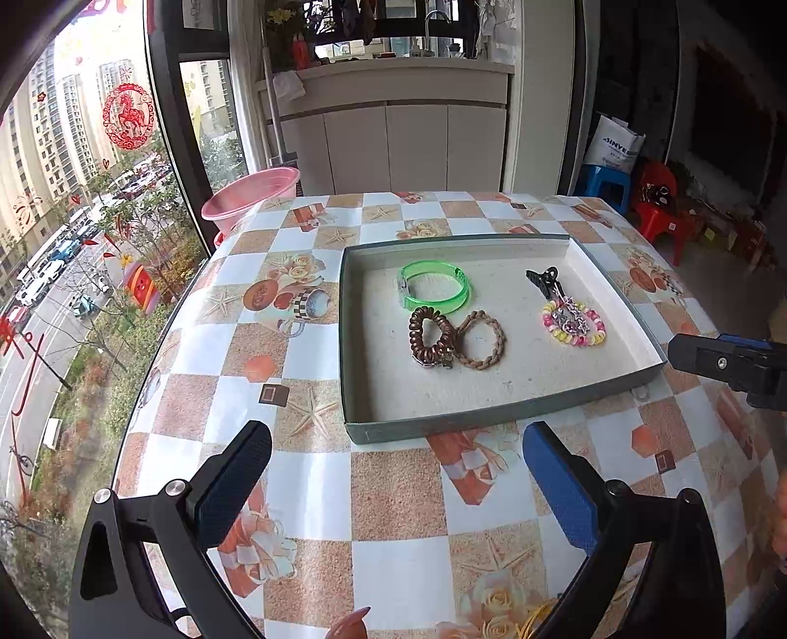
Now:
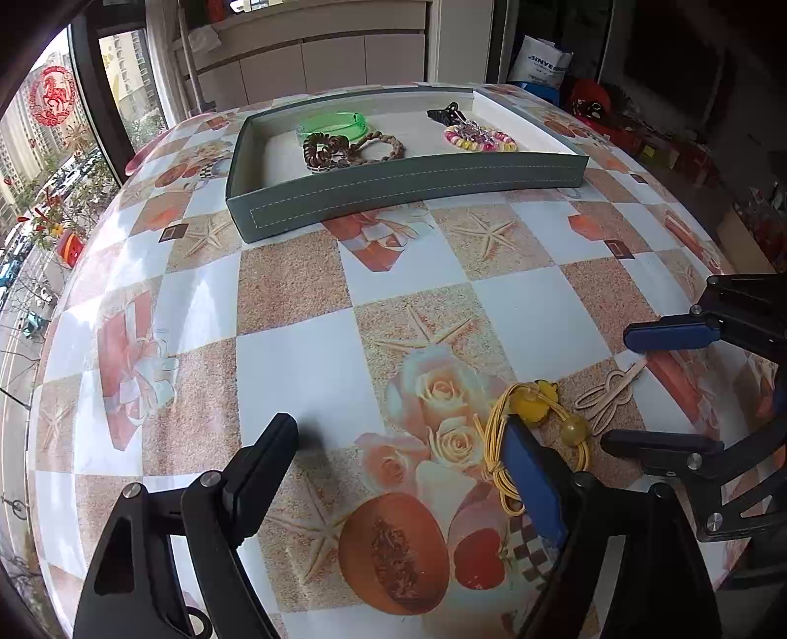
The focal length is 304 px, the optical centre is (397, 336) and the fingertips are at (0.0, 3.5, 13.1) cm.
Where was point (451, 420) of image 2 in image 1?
[499, 617]
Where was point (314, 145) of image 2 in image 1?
[420, 328]
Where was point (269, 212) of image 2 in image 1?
[382, 433]
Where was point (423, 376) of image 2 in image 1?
[488, 590]
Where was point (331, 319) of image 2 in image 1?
[430, 542]
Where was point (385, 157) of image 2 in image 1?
[488, 356]
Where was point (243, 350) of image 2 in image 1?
[357, 553]
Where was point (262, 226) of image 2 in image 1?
[374, 440]
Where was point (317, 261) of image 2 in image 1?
[422, 485]
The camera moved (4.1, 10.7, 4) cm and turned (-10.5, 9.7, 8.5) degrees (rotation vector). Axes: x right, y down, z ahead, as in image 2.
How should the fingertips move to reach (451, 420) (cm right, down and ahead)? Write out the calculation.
In image 1: (499, 617)
Lens distortion: too large to triangulate
Estimated depth: about 12.1 cm
Right of the camera: about 2.3 cm
Down from the camera: about 3.5 cm
Offset = (right, down, depth) - fingertips = (2.3, 3.5, 12.1) - (0.0, 3.5, 13.1) = (2.3, 0.0, -1.0) cm
Between the fingers? maybe
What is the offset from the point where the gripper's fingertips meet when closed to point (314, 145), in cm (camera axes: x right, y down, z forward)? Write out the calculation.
In image 1: (420, 328)
Lens distortion: too large to triangulate
Estimated depth: about 21.2 cm
Right of the camera: about -6.9 cm
Down from the camera: about -16.0 cm
Offset = (right, down, depth) - fingertips = (-6.9, -16.0, 21.2) - (0.0, 3.5, 13.1) = (-6.9, -19.5, 8.1) cm
Between the fingers? no
